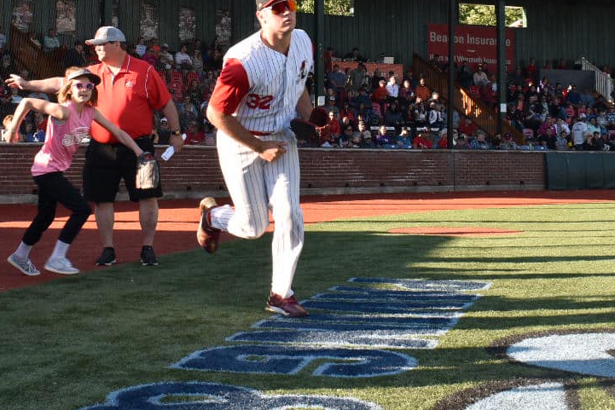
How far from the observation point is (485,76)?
3039 cm

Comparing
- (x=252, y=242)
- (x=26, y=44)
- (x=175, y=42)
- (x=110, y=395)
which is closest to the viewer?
(x=110, y=395)

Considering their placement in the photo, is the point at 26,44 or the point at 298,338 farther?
the point at 26,44

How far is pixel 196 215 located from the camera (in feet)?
47.8

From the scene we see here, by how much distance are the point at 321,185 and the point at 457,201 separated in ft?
10.3

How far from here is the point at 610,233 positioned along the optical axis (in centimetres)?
1163

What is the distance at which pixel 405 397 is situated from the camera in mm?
3847

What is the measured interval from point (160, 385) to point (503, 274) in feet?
14.4

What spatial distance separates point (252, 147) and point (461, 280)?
2.61m

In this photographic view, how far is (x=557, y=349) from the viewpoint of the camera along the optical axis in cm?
477

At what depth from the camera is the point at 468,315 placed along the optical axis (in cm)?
584

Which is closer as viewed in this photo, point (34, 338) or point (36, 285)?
point (34, 338)

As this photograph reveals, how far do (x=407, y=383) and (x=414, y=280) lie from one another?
3.51 meters

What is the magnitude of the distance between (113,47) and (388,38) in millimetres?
26085

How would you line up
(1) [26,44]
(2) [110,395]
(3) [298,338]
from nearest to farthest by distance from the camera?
(2) [110,395] < (3) [298,338] < (1) [26,44]

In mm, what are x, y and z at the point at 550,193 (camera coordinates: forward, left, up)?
(22023, -5837, 293)

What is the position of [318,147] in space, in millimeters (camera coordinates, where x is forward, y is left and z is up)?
(20663, -256, 1291)

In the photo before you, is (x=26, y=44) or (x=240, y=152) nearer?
(x=240, y=152)

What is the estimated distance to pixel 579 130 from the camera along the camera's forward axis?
26.0 m

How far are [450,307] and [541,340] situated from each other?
1233 millimetres

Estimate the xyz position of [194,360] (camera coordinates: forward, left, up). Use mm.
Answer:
(4637, 551, -751)

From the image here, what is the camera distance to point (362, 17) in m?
32.8

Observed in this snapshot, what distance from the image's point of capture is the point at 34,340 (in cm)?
517
